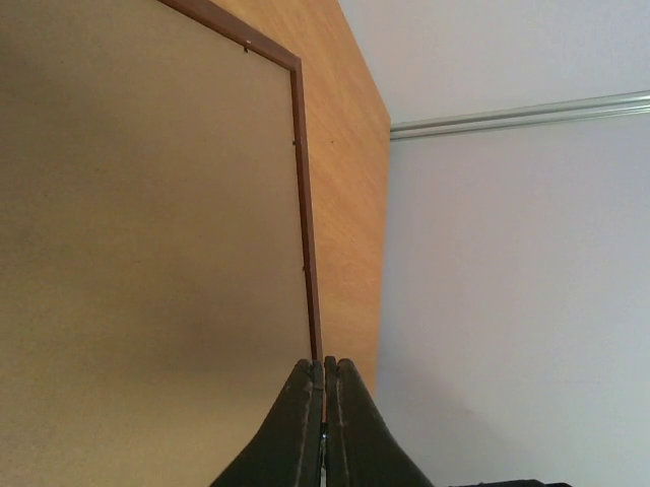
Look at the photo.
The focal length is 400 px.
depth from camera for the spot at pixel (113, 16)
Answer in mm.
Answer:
around 221 mm
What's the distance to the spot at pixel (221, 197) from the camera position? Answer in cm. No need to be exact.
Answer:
around 30 cm
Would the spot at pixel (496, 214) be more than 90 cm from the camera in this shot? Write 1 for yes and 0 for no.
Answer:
0
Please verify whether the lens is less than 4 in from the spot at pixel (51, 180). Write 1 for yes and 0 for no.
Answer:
0
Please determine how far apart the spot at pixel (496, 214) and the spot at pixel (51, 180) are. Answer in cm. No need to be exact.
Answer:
around 72 cm
